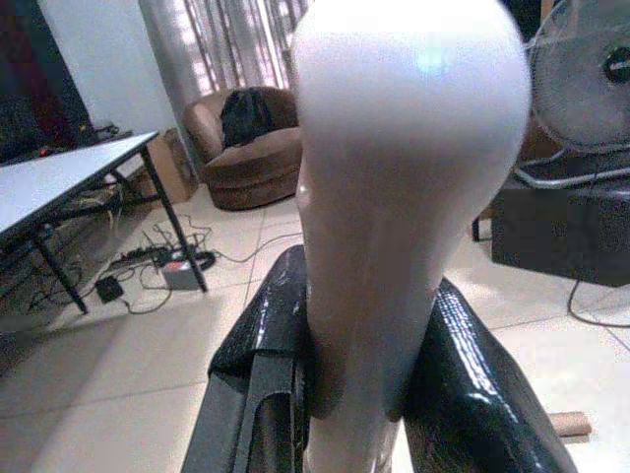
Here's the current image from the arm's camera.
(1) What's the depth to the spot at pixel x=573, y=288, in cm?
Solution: 116.3 centimeters.
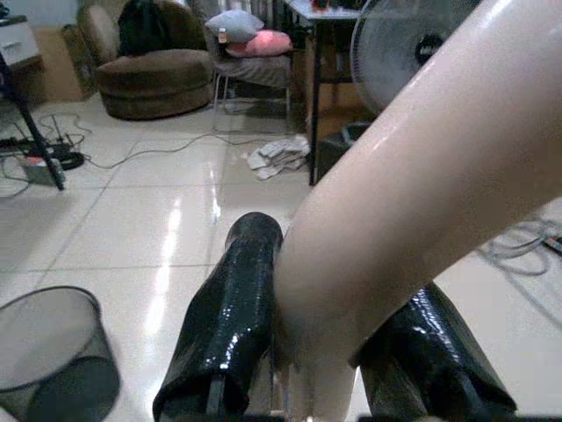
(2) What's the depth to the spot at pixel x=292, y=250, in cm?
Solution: 6.1 centimeters.
